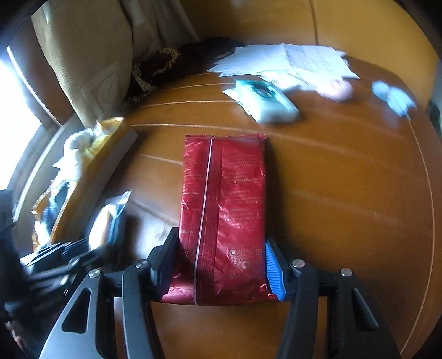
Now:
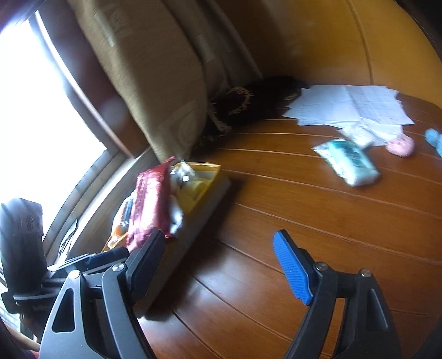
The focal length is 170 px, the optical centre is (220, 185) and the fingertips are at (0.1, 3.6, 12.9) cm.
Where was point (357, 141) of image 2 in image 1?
[278, 85]
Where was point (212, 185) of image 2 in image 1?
[113, 137]
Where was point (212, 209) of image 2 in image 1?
[116, 163]
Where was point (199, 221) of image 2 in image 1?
[103, 174]
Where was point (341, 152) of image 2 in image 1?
[247, 88]
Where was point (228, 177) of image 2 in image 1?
[135, 131]
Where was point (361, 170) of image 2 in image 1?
[270, 104]
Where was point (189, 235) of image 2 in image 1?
[93, 189]
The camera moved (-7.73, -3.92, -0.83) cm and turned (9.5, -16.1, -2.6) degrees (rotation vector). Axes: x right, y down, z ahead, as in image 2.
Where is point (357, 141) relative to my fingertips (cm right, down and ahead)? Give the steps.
In image 1: (278, 85)
Lens distortion: too large to triangulate
Depth by eye ≈ 21.2 cm
Right of the camera ≈ 23.3 cm
Down from the camera ≈ -7.5 cm
From the fingertips = (right, down, depth) − fingertips = (23.3, -7.5, 21.2) − (0.1, 3.6, 12.9) = (23.2, -11.1, 8.3) cm
Between the fingers? no
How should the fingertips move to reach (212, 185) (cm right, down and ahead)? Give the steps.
In image 1: (113, 137)
Lens distortion: too large to triangulate
Depth by eye ≈ 26.8 cm
Right of the camera = (x − centre x) × depth ÷ focal length = (212 − 220) × 26.8 ÷ 170 = -1.3 cm
Down from the camera = (y − centre y) × depth ÷ focal length = (185 − 185) × 26.8 ÷ 170 = 0.0 cm
From the fingertips = (right, down, depth) − fingertips = (-1.3, 0.0, 26.8) − (0.1, 3.6, 12.9) = (-1.4, -3.6, 13.9) cm
Between the fingers? no
